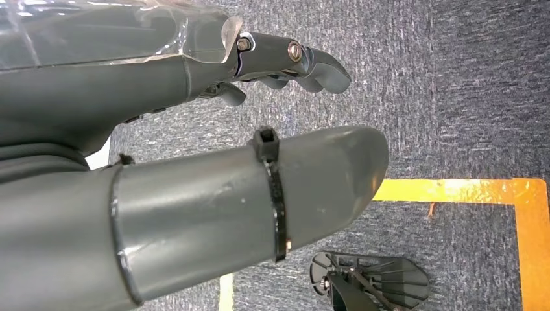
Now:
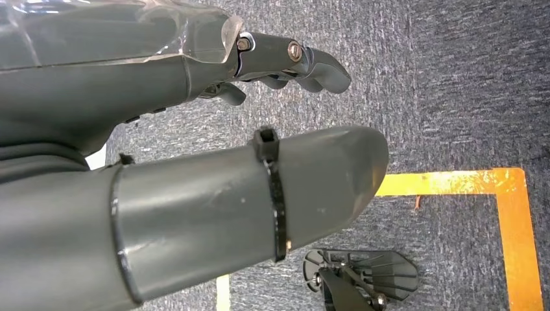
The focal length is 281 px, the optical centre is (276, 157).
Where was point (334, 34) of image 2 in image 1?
[351, 31]
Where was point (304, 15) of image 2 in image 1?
[320, 10]
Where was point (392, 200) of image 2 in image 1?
[405, 206]
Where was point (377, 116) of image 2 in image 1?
[392, 118]
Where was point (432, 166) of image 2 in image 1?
[448, 173]
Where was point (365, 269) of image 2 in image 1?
[374, 275]
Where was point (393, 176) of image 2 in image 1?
[406, 181]
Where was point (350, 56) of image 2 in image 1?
[366, 55]
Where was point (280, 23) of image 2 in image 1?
[294, 18]
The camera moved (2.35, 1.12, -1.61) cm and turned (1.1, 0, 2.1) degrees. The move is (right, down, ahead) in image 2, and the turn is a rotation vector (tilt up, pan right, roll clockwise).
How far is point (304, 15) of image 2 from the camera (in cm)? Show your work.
In image 1: (320, 10)
Lens distortion: small
Corrected for the turn = (320, 10) rotated by (-1.1, 0, -2.1) degrees = (314, 15)
Disparity in x = 314 - 304 = 10 px
Pixels from centre = 314 - 276 = 38 px
Depth = (focal length · move right - pixels from centre · move ahead) / disparity = (281 · 2.35 - 38 · (-1.61)) / 10 = (660.35 - (-61.18)) / 10 = 721.53 / 10 = 72.2 cm
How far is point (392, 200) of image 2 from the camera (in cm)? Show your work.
In image 1: (405, 206)
Lens distortion: small
Corrected for the turn = (405, 206) rotated by (-1.1, 0, -2.1) degrees = (407, 207)
Disparity in x = 407 - 392 = 15 px
Pixels from centre = 407 - 276 = 131 px
Depth = (focal length · move right - pixels from centre · move ahead) / disparity = (281 · 2.35 - 131 · (-1.61)) / 15 = (660.35 - (-210.91)) / 15 = 871.26 / 15 = 58.1 cm
